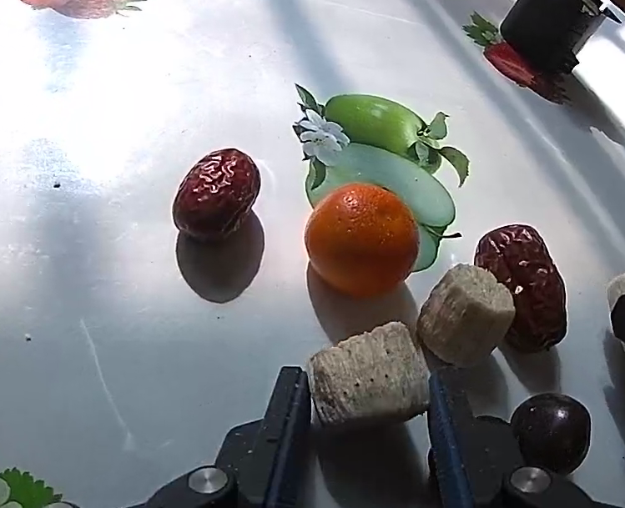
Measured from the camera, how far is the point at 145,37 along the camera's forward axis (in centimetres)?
19.2

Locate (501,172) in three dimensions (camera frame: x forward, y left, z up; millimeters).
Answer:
(214, -83, 36)

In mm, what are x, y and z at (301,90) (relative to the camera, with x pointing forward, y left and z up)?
(202, 5, 66)

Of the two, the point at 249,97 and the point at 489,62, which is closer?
the point at 249,97

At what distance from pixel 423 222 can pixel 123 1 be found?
167 mm

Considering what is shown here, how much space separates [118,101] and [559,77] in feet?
0.922

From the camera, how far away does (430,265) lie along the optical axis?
16.9 cm

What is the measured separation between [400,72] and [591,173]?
4.56 inches

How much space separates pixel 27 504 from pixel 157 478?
32 mm

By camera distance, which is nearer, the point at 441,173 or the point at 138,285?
the point at 138,285

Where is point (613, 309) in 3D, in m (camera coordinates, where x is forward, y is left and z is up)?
(0.156, -0.104, -0.020)

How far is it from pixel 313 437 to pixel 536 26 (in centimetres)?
29.2

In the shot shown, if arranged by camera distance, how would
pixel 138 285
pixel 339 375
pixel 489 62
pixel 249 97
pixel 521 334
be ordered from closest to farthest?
pixel 339 375 → pixel 138 285 → pixel 521 334 → pixel 249 97 → pixel 489 62

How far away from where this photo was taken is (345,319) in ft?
0.483

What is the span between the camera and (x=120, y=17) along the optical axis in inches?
7.70

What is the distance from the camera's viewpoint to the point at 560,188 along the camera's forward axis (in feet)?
0.733

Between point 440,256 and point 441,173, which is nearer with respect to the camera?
point 440,256

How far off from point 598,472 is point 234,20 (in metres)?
0.236

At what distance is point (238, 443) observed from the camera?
91 mm

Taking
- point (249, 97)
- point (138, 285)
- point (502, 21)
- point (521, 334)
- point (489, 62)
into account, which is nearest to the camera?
point (138, 285)

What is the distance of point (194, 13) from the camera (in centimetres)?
21.2

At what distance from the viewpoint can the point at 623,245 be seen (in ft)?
0.705

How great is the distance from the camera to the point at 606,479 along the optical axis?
0.139 meters
